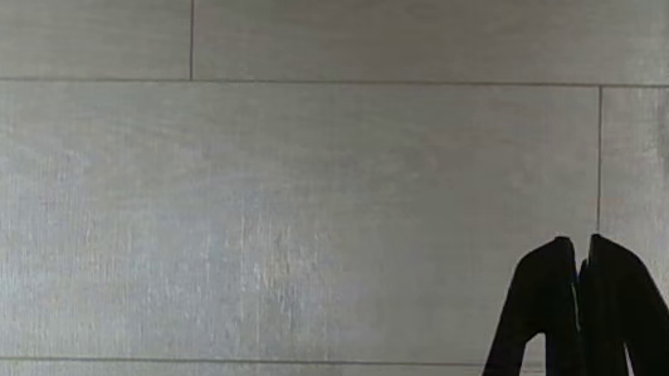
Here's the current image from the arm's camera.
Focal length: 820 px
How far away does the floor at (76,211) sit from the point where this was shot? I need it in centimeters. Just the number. 62.6
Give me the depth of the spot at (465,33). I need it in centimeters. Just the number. 58.2
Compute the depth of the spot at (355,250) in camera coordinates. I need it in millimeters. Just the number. 581
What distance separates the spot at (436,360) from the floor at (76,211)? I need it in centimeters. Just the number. 27.4
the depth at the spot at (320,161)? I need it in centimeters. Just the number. 59.3
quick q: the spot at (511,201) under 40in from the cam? Yes
